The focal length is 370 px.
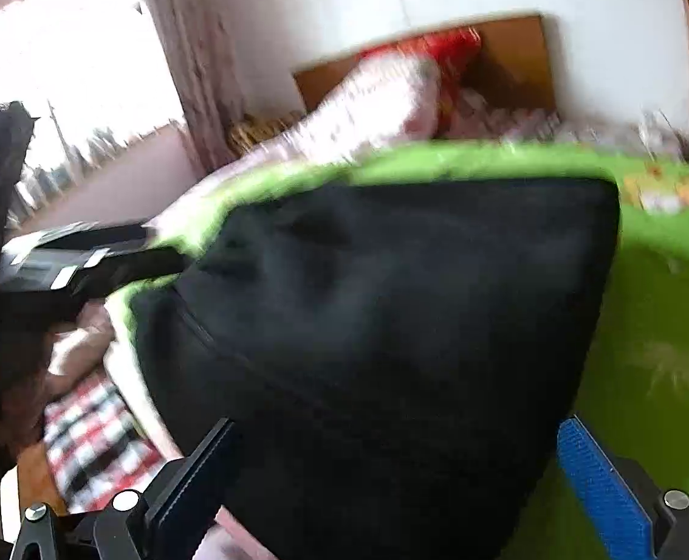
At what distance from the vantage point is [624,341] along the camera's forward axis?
0.565 ft

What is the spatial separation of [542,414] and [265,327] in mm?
132

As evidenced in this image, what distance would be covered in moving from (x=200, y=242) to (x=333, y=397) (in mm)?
490

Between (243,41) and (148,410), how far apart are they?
262.2cm

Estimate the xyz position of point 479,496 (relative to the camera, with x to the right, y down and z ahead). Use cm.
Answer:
(4.0, 6.6, 9.6)

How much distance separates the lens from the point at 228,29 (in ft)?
7.021

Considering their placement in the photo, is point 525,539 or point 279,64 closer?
point 525,539

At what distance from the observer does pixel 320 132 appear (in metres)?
1.546

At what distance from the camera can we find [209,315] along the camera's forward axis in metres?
0.213

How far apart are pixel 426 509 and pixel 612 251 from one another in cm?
18.5

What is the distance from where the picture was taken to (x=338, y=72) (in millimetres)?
1884

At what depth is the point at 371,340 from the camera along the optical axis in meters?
0.155

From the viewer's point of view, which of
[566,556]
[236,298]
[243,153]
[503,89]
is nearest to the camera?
[566,556]

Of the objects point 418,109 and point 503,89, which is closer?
point 418,109

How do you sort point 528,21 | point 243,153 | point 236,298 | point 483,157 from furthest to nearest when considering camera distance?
1. point 243,153
2. point 528,21
3. point 483,157
4. point 236,298

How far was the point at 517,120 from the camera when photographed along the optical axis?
1282 mm

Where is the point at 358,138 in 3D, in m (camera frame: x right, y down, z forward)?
(0.038, -0.500, 1.270)

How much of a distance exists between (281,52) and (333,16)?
0.474 meters

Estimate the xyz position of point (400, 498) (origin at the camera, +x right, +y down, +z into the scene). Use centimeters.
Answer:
(1.5, 6.5, 9.8)

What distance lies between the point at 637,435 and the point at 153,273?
24.3 centimetres

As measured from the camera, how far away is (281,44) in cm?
201.4

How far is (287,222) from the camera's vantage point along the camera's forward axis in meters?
0.297

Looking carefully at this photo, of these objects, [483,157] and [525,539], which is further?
[483,157]
